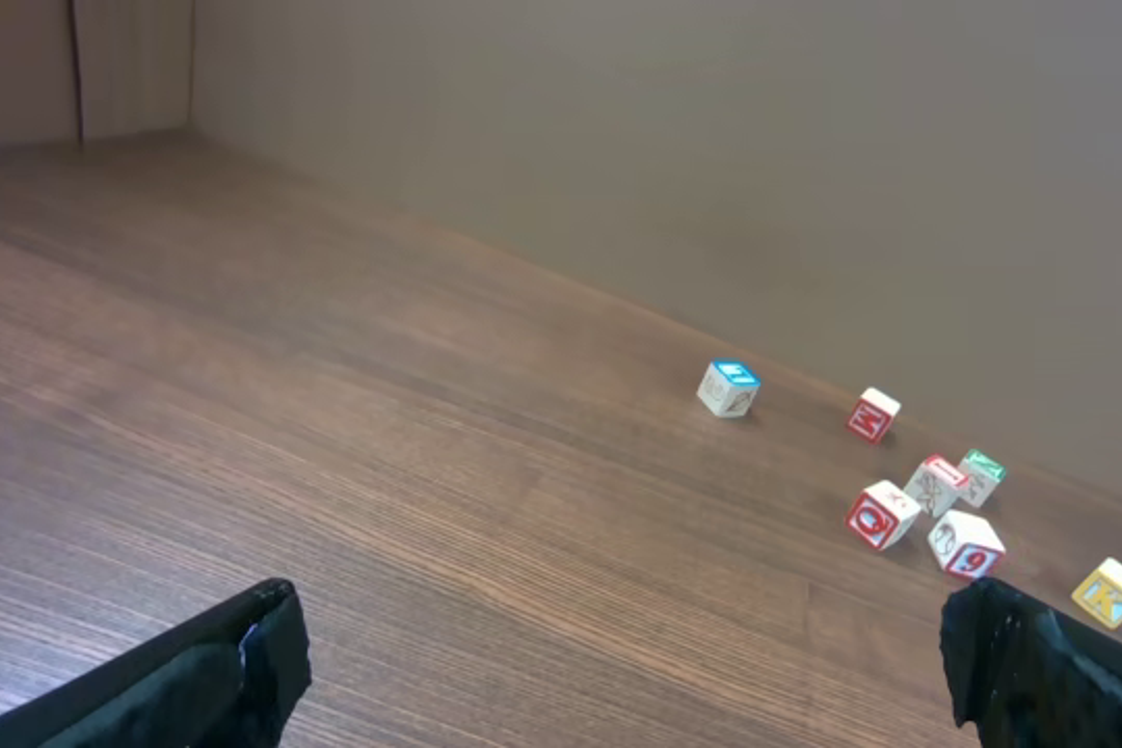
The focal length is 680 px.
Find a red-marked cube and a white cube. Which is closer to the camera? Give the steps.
Red-marked cube: at (882, 516), depth: about 42.5 cm
White cube: at (730, 385), depth: about 49.5 cm
Comparison: 42.5 < 49.5
Closer to the camera: red-marked cube
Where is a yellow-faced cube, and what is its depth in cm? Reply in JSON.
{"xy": [1114, 591], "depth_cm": 43.7}
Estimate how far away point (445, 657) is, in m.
0.27
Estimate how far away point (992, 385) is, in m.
0.60
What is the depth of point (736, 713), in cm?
29.1
